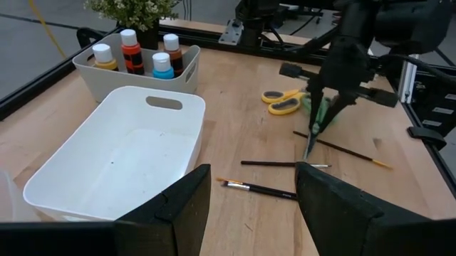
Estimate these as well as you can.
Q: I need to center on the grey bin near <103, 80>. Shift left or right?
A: The answer is left.
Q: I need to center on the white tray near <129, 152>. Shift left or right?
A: The answer is left.
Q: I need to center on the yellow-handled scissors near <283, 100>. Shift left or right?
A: The answer is right.
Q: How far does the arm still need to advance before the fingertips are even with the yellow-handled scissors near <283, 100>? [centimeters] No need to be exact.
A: About 37 cm.
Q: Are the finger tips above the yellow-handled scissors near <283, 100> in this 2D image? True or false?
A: False.
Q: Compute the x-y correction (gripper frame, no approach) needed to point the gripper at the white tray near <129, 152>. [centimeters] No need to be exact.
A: Move the gripper 16 cm left and 10 cm down.
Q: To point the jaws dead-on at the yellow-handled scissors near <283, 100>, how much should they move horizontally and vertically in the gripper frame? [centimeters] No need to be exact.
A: Shift 10 cm right and 5 cm down.
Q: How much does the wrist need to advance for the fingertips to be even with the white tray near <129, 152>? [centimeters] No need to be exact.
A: Roughly 22 cm ahead of the tips.
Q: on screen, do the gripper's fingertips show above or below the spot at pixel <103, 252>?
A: In the image, the gripper's fingertips are above the spot at pixel <103, 252>.
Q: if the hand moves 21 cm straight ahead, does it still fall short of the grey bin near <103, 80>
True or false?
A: true
